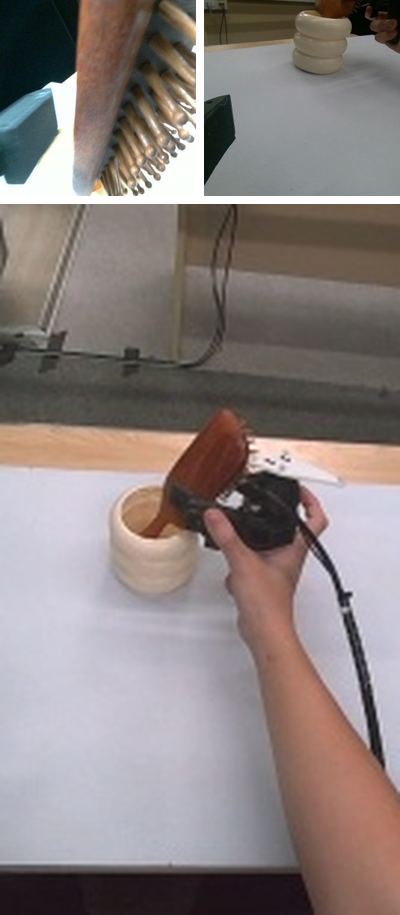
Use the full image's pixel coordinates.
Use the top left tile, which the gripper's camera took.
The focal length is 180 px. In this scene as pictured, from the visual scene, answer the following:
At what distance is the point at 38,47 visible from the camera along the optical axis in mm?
1139

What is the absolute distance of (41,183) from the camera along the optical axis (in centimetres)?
25.8

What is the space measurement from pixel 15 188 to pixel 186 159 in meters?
0.234

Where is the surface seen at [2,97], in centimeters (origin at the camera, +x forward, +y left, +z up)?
(112.9, 53.7, 0.5)

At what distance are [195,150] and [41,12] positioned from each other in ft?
3.729

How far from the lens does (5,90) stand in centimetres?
112.4

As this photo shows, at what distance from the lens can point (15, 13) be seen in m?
1.027

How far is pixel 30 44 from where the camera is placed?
111.0cm

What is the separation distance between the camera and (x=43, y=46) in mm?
1151

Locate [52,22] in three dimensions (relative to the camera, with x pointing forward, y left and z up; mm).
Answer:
(1140, 267, 454)

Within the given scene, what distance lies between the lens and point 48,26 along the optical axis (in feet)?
3.723

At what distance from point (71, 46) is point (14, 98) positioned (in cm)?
47.3

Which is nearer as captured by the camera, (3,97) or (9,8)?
(9,8)

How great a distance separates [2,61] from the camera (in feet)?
3.503

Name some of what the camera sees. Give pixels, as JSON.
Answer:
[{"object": "brush", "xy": [119, 94]}]

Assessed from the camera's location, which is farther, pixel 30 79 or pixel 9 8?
pixel 30 79

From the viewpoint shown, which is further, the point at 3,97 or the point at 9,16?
the point at 3,97

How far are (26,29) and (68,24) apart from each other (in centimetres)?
24.9
